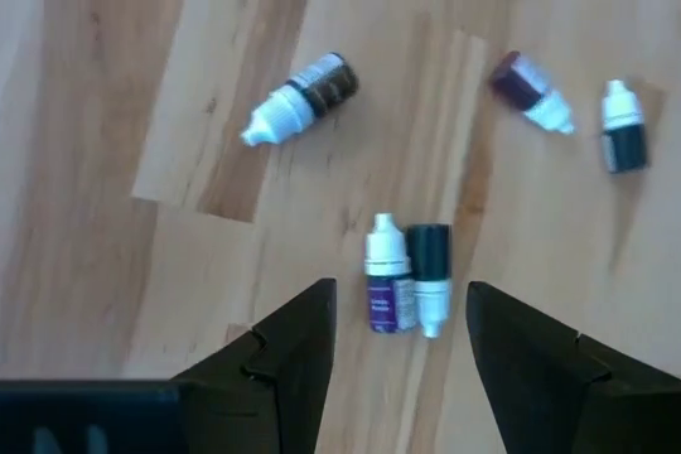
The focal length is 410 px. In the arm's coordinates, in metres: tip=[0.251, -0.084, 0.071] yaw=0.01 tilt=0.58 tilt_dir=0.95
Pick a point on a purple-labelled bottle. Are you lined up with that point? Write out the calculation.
Purple-labelled bottle: at (386, 274)
Going straight down, the gripper lands at: (338, 292)
Offset right in the image: about 0.014 m
Offset up in the image: about 0.008 m
Image right, in the arm's axes = (cos(yaw), sin(yaw)) = (cos(0.01), sin(0.01)) = (1.000, 0.010)
Image up, in the arm's axes = (-sin(yaw), cos(yaw)) = (-0.010, 1.000)
Move = offset right * image right + offset up * image up = 0.014 * (1.000, 0.010) + 0.008 * (-0.010, 1.000) = (0.014, 0.008) m
Goal = tip + move = (0.251, -0.084) + (0.014, 0.008) = (0.265, -0.076) m
Distance to move = sqrt(0.014^2 + 0.008^2) = 0.016 m
Lined up (within 0.02 m)? 0.016 < 0.02, so yes
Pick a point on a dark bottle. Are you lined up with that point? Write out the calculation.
Dark bottle: at (429, 273)
Going straight down, the gripper lands at: (338, 292)
Offset right in the image: about 0.034 m
Offset up in the image: about 0.008 m
Image right, in the arm's axes = (cos(yaw), sin(yaw)) = (cos(0.01), sin(0.01)) = (1.000, 0.010)
Image up, in the arm's axes = (-sin(yaw), cos(yaw)) = (-0.010, 1.000)
Move = offset right * image right + offset up * image up = 0.034 * (1.000, 0.010) + 0.008 * (-0.010, 1.000) = (0.034, 0.008) m
Goal = tip + move = (0.251, -0.084) + (0.034, 0.008) = (0.285, -0.076) m
Distance to move = sqrt(0.034^2 + 0.008^2) = 0.035 m
Lined up (within 0.02 m)? 0.035 >= 0.02, so no
